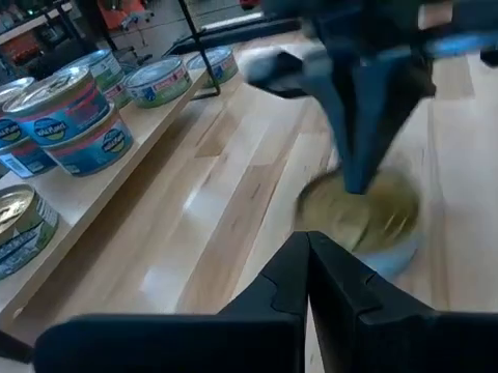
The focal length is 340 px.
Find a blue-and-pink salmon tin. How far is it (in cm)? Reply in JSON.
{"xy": [61, 105], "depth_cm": 30.4}
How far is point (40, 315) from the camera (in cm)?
28.5
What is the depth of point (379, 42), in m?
0.191
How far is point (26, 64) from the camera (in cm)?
291.0
